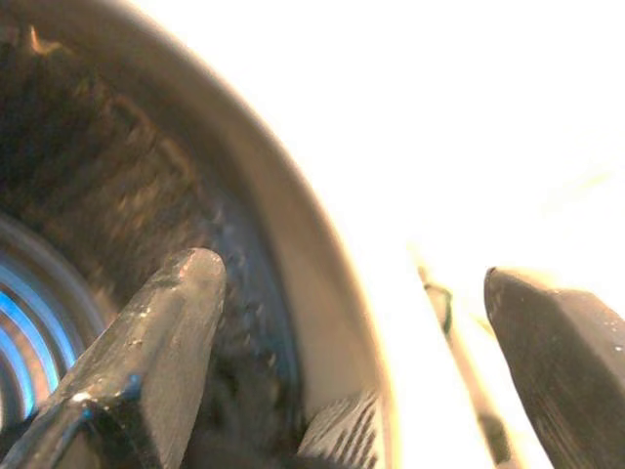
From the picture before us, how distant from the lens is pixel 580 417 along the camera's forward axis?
6.6 centimetres

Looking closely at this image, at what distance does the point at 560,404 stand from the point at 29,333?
0.654m

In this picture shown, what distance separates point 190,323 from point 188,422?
1.9 centimetres

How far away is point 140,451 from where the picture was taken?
5.8 centimetres

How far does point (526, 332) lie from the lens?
79 mm

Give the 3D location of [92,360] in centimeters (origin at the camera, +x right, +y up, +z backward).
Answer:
(-3.3, -1.9, -5.9)

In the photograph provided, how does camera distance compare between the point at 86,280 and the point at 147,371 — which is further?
the point at 86,280

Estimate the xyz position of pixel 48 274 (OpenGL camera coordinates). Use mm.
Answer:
(-384, -58, -567)

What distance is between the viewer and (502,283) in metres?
0.091

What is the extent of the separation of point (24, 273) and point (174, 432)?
62.0cm

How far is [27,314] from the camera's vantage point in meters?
0.548

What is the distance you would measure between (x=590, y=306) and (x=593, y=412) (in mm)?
17

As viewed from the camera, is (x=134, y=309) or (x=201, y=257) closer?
(x=134, y=309)

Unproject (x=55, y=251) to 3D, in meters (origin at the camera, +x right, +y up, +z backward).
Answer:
(-0.370, -0.025, -0.562)

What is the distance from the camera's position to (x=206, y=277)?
3.60 inches

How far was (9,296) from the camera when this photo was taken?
1.769ft

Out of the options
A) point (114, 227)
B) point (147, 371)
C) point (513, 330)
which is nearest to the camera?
point (147, 371)

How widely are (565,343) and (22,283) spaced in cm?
66.4

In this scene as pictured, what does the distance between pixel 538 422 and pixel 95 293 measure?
0.613 meters

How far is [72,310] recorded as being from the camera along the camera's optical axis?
1.877 feet

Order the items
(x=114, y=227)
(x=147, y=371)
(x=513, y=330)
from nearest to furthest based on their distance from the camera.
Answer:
(x=147, y=371) → (x=513, y=330) → (x=114, y=227)

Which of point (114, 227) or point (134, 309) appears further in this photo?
point (114, 227)

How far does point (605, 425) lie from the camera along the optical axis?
0.063 metres
